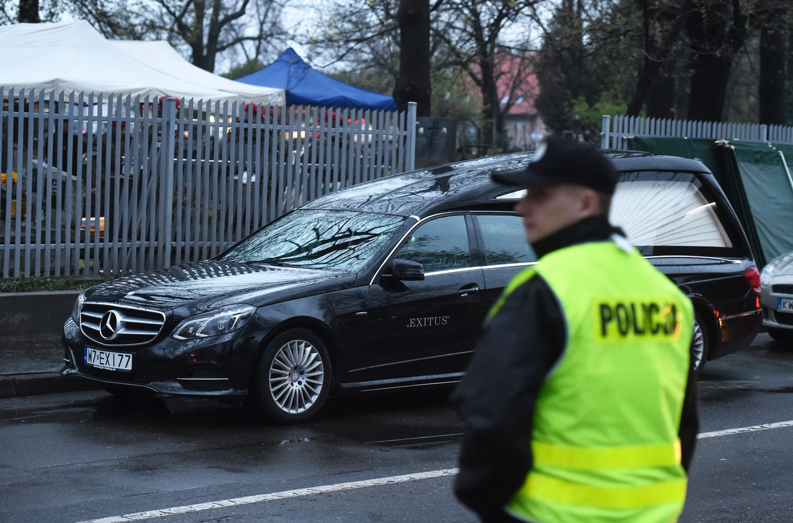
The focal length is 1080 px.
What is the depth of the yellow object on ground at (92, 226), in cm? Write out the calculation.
Edges: (80, 227), (105, 227)
Actual size ≈ 26.7 cm
Size in the image = 105 − 80 = 25 px
Depth = focal length × actual size / size in the image = 1080 × 26.7 / 25 = 1153.4 cm
